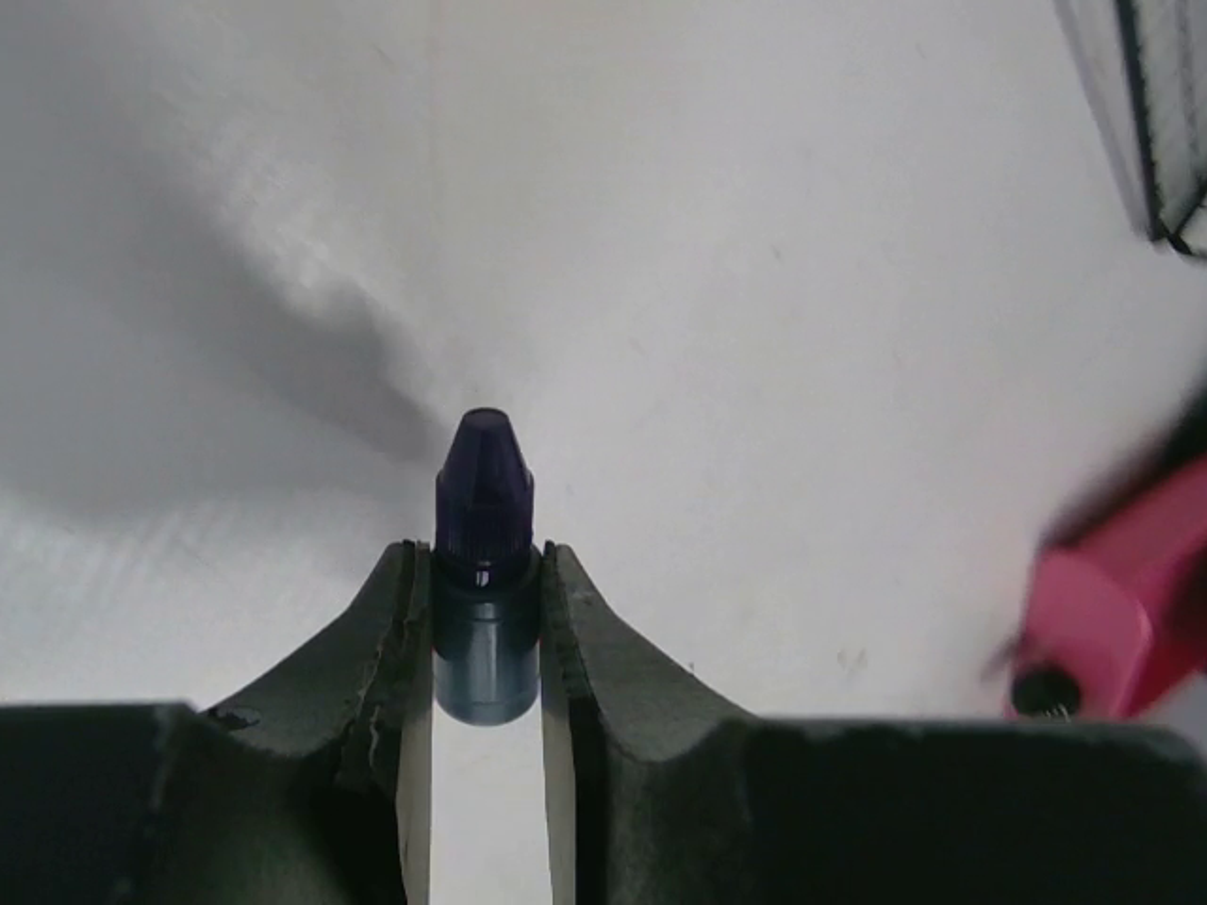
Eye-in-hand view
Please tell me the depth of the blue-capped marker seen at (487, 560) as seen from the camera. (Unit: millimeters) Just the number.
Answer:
127
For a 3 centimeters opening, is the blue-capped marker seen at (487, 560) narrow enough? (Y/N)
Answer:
Y.
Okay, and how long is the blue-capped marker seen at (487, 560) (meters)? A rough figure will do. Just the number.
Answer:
0.05
